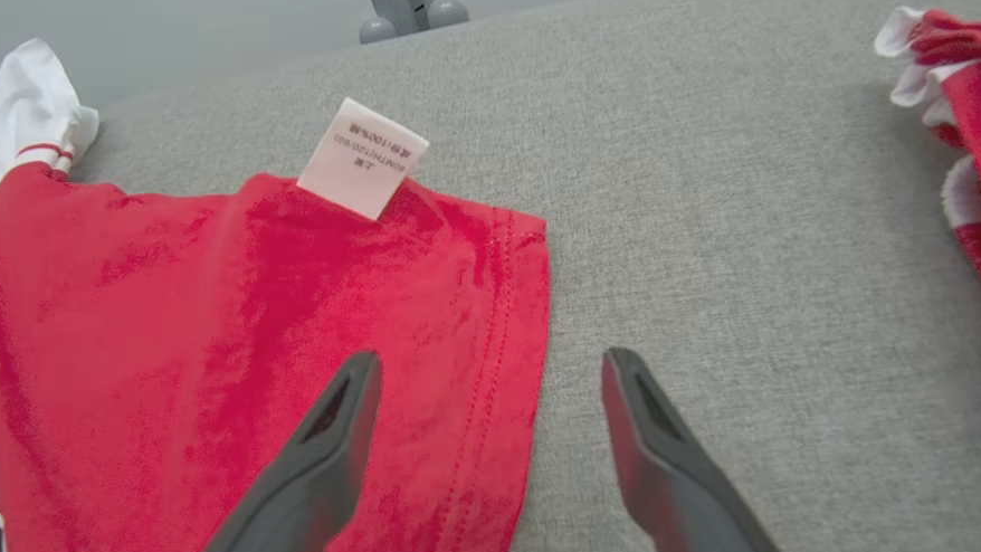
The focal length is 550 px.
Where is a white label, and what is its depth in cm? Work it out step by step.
Pixel: (363, 158)
Endpoints: (338, 205), (388, 118)
Apparent span = √((388 - 338)² + (205 - 118)²) = 100 px
True span ≈ 3.0 cm
Depth = focal length · true span / apparent span = 550 · 3.0 / 100 = 16.5 cm
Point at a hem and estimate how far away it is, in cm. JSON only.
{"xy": [506, 342], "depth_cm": 15.1}
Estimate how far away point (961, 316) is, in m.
0.134
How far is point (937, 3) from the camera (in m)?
0.216
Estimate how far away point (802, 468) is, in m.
0.122
